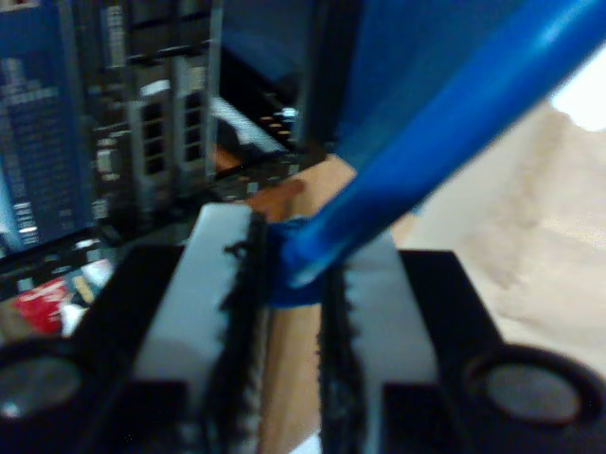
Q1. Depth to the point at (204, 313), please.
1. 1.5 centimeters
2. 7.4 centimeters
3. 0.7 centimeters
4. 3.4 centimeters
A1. 2

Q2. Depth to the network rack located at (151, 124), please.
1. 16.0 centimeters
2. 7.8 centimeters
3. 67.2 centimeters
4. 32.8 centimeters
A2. 4

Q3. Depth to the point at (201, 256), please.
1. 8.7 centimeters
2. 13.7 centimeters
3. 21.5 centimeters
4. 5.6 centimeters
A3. 1

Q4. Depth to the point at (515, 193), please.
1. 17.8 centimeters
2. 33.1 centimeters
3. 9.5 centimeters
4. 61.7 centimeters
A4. 2

